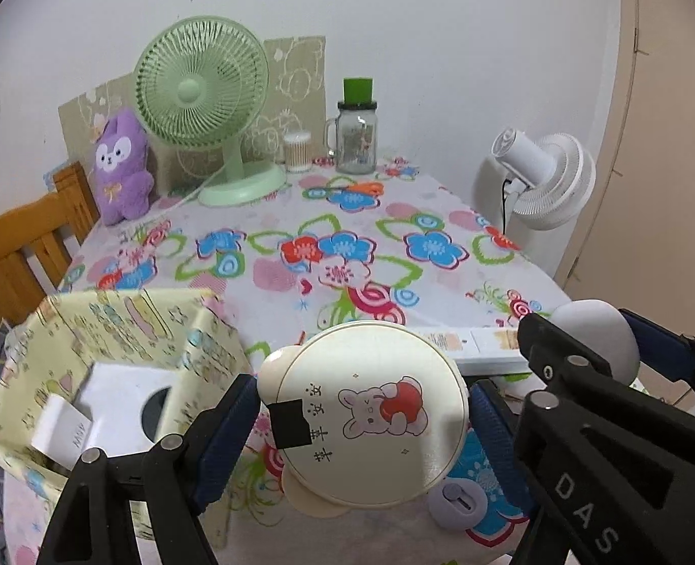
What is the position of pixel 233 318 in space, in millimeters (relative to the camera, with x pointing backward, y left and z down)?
(-302, 117, 35)

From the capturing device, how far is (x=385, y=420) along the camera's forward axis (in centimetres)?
10.3

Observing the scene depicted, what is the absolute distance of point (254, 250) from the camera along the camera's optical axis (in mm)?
391

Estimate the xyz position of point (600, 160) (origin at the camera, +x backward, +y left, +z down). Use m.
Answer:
(-0.839, -0.962, -0.490)

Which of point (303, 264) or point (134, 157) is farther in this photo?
point (134, 157)

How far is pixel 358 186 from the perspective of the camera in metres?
0.532

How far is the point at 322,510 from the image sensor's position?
0.296ft

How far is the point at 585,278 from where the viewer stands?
1.065 m

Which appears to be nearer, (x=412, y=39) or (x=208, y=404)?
(x=208, y=404)

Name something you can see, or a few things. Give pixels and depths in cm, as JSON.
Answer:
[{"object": "green fan", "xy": [202, 89], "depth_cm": 33.2}, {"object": "yellow box", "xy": [121, 338], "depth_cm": 21.2}, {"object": "round cream case", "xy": [370, 414], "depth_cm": 10.4}, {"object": "flowery table", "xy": [410, 257], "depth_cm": 37.3}]

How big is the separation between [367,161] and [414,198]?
0.133 m

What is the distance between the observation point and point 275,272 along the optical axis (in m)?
0.352

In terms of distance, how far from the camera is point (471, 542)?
0.459 feet

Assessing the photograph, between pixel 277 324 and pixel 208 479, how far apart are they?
9.17 inches

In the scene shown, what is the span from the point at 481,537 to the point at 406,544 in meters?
0.052

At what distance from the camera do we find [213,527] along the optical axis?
133 mm

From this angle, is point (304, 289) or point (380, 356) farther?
point (304, 289)

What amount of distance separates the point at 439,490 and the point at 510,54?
0.945m
